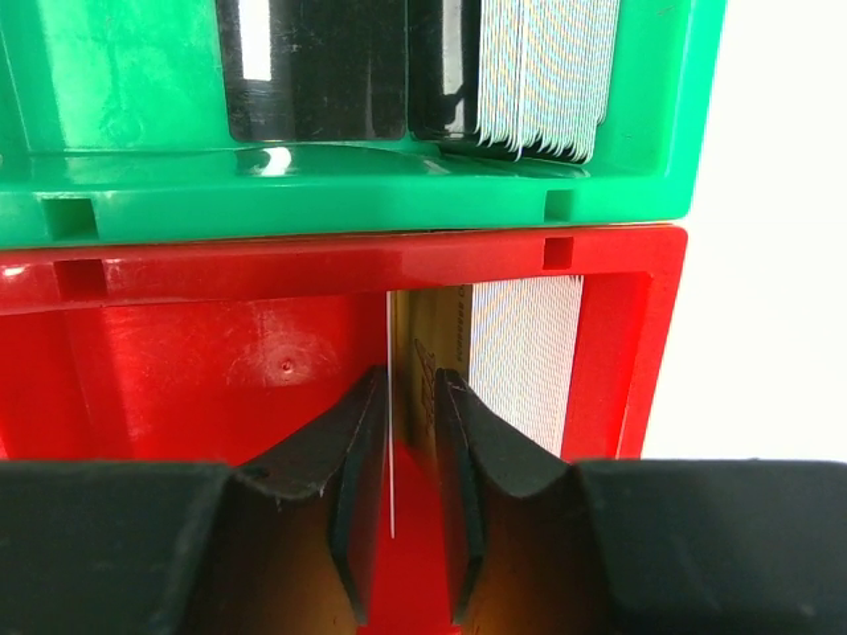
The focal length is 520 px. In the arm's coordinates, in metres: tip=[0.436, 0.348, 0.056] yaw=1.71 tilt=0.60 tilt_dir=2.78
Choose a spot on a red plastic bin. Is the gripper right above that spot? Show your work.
Red plastic bin: at (163, 351)
Spot straight below the gripper: (375, 330)
Offset right in the picture ≈ -0.071 m
Offset up in the picture ≈ 0.001 m
Picture right, in the arm's axes = (cos(yaw), sin(yaw)) = (cos(1.71), sin(1.71)) = (-0.139, 0.990)
Picture up, in the arm's axes = (-sin(yaw), cos(yaw)) = (-0.990, -0.139)
Move = offset right × picture right + offset up × picture up = -0.071 × (-0.139, 0.990) + 0.001 × (-0.990, -0.139) = (0.009, -0.070) m
Target = tip + move = (0.436, 0.348) + (0.009, -0.070) = (0.445, 0.278) m
Distance to move = √(0.009² + (-0.070)²) = 0.071 m
Lined up (within 0.02 m)? 0.071 ≥ 0.02, so no
